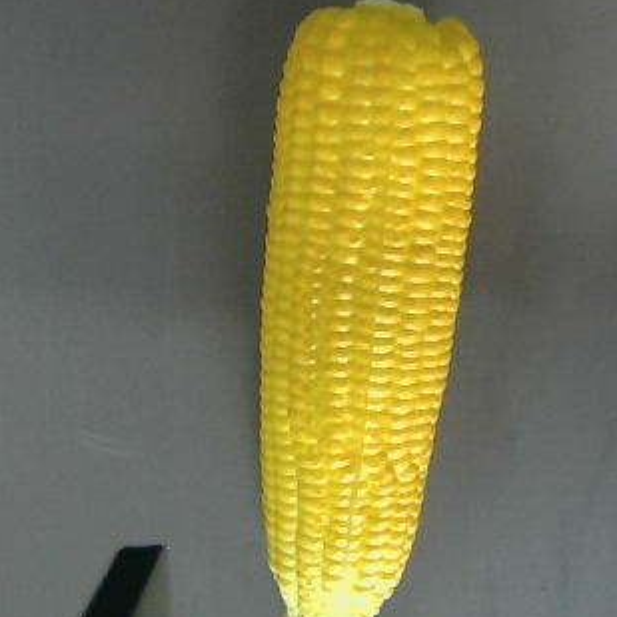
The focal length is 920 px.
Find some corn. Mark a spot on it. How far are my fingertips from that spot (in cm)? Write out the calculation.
Where the fingertips would meet: at (442, 564), depth ≈ 16.0 cm
Corn: at (380, 84), depth ≈ 21.3 cm
Forward = object depth - fingertip depth = 21.3 - 16.0 = 5.3 cm
Right of the fingertips ≈ -1.0 cm
Down from the fingertips ≈ -9.2 cm
Distance = √(forward² + right² + down²) = √(5.3² + (-1.0)² + (-9.2)²) = 10.7 cm
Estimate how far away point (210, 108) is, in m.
0.259
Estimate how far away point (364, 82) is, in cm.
21.3
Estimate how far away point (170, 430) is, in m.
0.269
